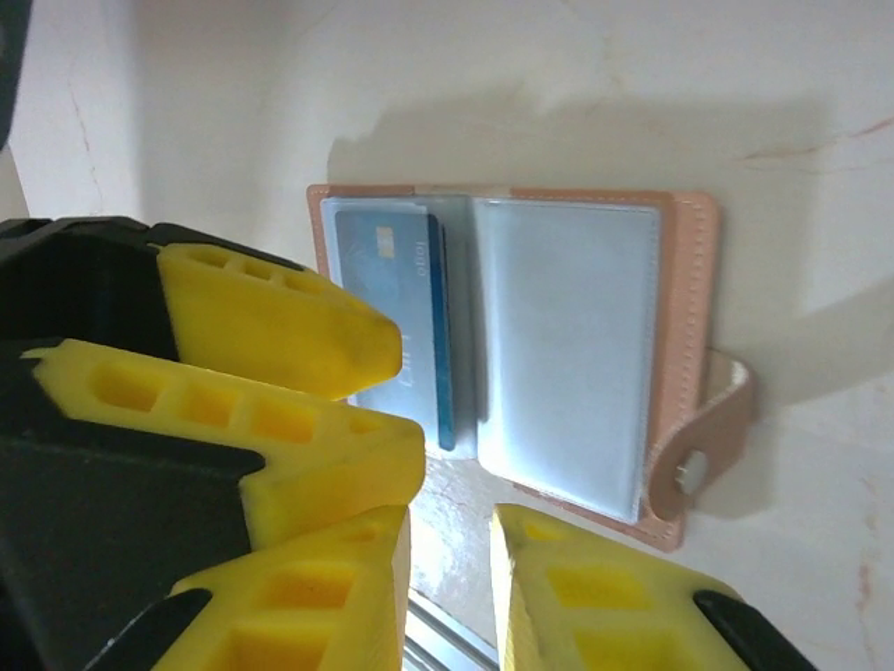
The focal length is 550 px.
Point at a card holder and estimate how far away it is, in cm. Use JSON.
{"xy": [629, 460], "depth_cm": 15.7}
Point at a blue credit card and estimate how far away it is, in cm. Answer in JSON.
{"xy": [393, 264], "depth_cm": 19.1}
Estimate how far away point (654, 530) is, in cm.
16.1
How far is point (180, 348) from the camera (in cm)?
13.7
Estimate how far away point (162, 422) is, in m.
0.076
